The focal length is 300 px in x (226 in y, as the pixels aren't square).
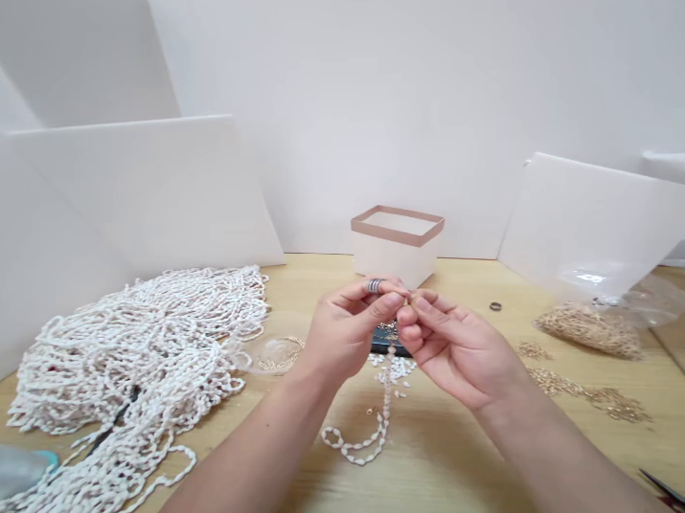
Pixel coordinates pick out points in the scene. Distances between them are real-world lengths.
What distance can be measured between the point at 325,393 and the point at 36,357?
399mm

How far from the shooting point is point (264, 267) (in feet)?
2.25

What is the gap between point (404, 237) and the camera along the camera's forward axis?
49.2 centimetres

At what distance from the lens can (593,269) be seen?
437mm

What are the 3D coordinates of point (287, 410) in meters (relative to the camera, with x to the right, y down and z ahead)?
(-0.045, 0.167, 0.242)

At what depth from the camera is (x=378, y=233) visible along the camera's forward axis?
51.5 centimetres

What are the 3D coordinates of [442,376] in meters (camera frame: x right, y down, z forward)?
(0.080, 0.128, 0.235)

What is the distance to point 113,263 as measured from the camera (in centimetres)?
59.0

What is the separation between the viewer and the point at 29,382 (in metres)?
0.38

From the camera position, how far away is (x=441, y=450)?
328mm

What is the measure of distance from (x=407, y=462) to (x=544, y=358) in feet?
0.89

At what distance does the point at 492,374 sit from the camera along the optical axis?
0.21m

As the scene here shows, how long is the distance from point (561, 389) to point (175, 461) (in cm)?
48.7

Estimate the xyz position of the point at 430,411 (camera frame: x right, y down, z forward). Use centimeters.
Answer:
(11.0, 25.8, 36.7)

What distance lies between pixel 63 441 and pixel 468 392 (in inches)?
19.67

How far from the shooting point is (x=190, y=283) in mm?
579

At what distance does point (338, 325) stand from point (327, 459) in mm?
236
